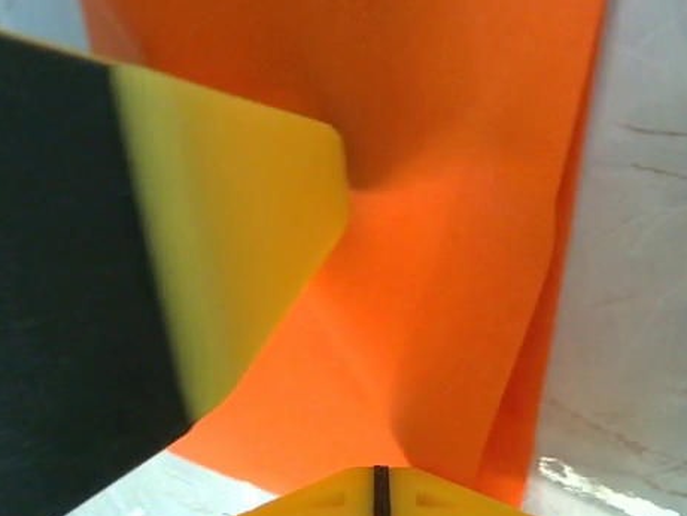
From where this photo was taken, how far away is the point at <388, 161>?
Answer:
0.086 meters
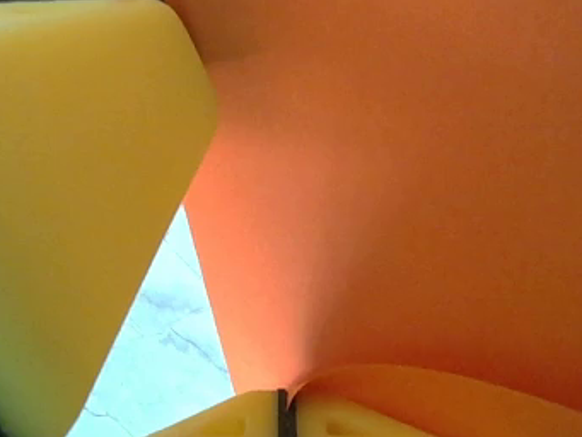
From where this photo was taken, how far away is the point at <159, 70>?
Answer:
0.067 meters
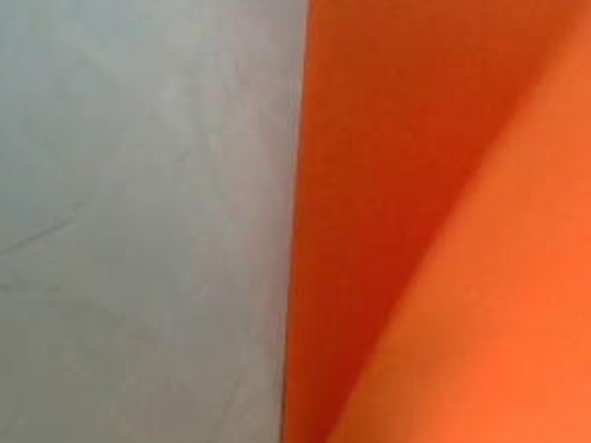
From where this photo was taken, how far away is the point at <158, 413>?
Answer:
0.064 meters
